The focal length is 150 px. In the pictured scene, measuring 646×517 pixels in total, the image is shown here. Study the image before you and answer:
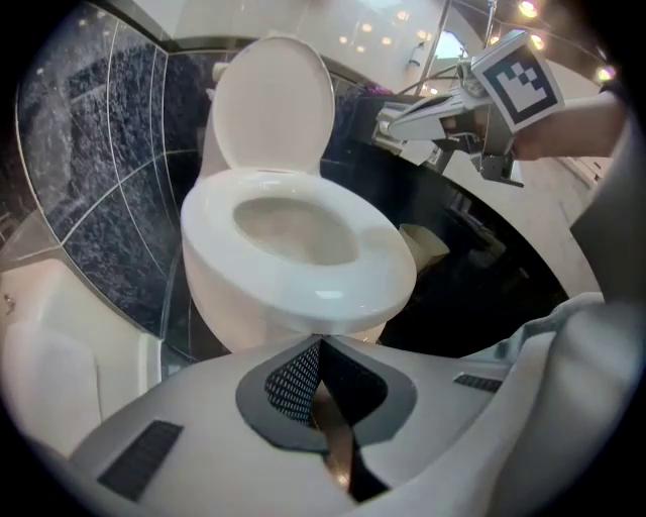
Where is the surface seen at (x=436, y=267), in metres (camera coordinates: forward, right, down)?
(0.671, 0.599, 0.056)

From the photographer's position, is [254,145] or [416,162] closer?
[254,145]

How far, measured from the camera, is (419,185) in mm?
669

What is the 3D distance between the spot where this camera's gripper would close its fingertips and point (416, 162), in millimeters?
545

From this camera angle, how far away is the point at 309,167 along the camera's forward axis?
1.503 ft

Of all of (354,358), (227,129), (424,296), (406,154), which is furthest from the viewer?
(424,296)

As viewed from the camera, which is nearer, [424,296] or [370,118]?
[370,118]

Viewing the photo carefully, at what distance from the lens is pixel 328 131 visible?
1.363ft

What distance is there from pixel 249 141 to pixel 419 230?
2.745ft

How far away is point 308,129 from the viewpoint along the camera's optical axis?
0.392m

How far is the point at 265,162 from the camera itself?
15.56 inches

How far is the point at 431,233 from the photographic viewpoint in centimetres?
67.4

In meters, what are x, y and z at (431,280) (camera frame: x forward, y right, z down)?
(0.700, 0.593, 0.127)

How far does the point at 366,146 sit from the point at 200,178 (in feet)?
2.674

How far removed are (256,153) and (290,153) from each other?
0.101 m

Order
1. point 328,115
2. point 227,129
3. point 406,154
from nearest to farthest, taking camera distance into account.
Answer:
point 227,129 < point 328,115 < point 406,154

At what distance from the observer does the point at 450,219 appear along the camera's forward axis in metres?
0.587

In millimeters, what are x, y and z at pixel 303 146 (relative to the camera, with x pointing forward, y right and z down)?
(416, -51, -343)

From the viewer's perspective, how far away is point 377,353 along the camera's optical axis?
0.073 meters

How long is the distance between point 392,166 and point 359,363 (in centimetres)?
99.1

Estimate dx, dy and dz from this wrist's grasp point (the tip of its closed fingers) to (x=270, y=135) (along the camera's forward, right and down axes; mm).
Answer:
(251, -151, -401)

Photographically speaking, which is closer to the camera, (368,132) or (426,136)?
(426,136)

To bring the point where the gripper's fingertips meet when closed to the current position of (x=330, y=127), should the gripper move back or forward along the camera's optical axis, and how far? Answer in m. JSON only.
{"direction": "forward", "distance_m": 0.299}

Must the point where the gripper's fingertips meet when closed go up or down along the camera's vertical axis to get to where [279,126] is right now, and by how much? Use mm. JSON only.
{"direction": "up", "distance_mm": 431}

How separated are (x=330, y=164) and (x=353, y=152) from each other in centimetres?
15.0

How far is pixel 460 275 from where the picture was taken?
0.561m

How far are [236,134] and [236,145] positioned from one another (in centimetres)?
3.1
